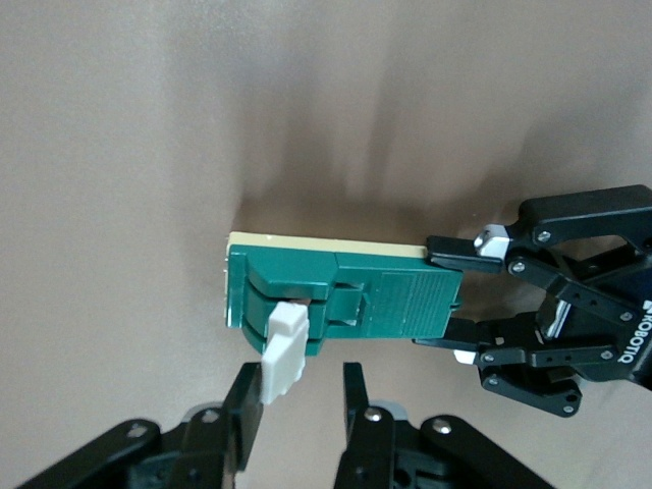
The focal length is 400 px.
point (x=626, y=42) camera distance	0.189m.
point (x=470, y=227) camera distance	0.221m.
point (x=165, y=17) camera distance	0.161m.
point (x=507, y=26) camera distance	0.179m.
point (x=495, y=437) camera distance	0.302m.
